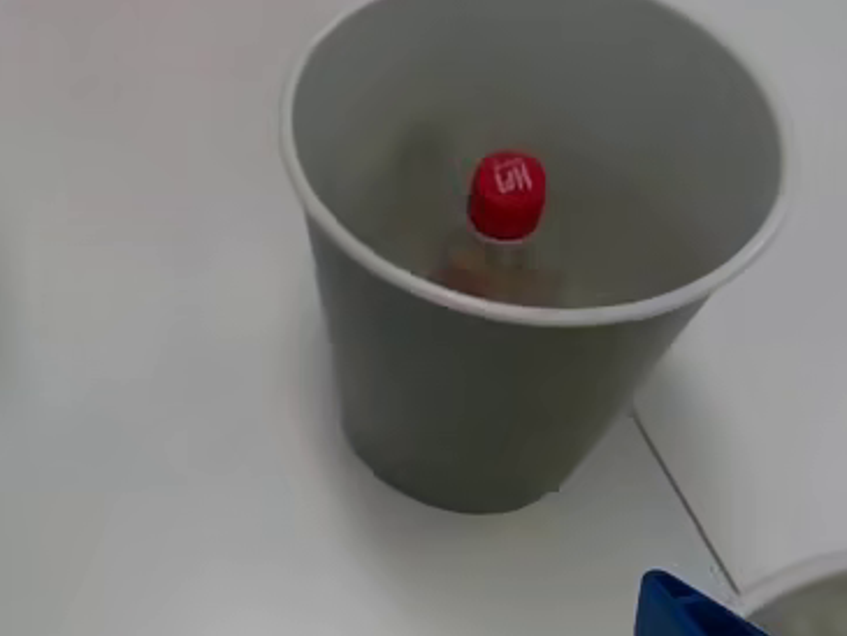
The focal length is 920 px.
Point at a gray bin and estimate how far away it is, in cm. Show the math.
Pixel: (462, 414)
Edge pixels: (308, 54), (662, 354)
Apparent size = √((662 - 308)² + (354 - 54)²) = 464 px
True size ≈ 19.6 cm
Distance from the camera = focal length × true size / apparent size = 920 × 19.6 / 464 = 38.9 cm
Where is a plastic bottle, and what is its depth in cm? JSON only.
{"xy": [507, 210], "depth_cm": 37.2}
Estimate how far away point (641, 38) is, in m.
0.42
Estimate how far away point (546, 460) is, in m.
0.45
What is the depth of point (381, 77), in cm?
44.8
